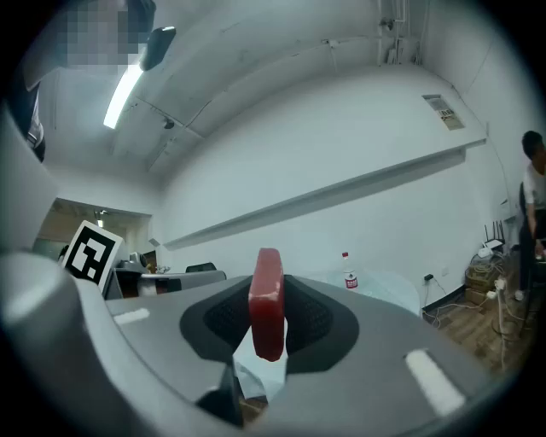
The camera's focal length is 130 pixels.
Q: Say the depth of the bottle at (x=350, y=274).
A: 1.9 ft
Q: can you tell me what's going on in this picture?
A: it's a fisheye view from a gripper in a white-walled room, with a red block-like object right in front of the camera. there's a black and white square marker on the left and some cables on the wooden floor to the right. a person is partly visible at the right edge.
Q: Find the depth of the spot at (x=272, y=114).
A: 4.6 ft
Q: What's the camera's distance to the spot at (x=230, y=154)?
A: 5.3 ft
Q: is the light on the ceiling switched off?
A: no, it's on
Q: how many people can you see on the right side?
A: just one
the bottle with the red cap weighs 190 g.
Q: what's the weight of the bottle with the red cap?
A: the bottle with the red cap weighs 190 g.
